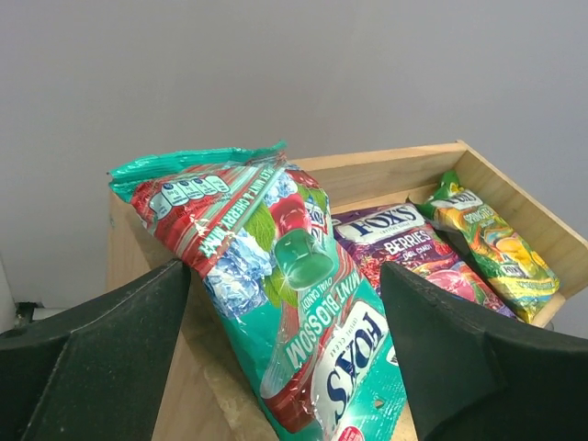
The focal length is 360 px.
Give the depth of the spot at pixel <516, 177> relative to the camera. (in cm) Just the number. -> 69.2
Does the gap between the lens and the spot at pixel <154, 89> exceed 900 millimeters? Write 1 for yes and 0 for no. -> 0
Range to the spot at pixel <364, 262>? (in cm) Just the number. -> 25.7
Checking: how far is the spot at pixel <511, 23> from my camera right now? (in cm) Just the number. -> 45.1
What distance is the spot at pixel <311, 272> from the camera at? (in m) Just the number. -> 0.165
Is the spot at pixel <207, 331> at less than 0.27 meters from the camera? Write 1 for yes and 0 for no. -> 1
